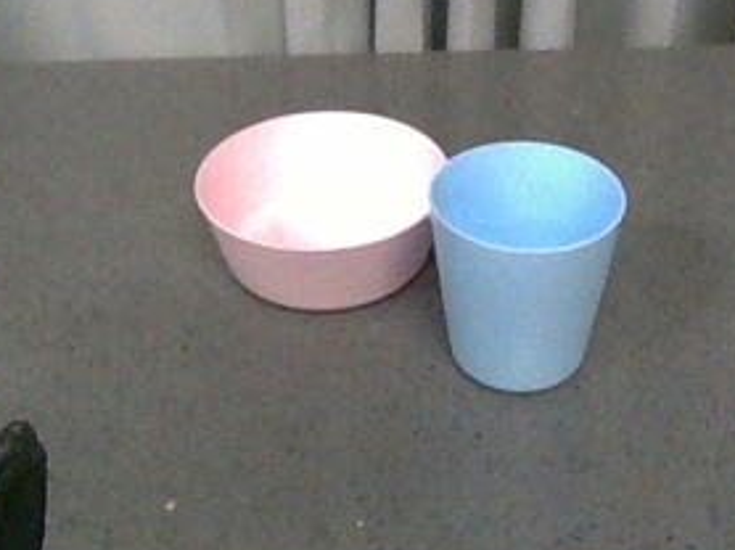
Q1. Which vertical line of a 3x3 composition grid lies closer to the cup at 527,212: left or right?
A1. Right.

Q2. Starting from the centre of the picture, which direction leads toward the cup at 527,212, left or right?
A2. Right.

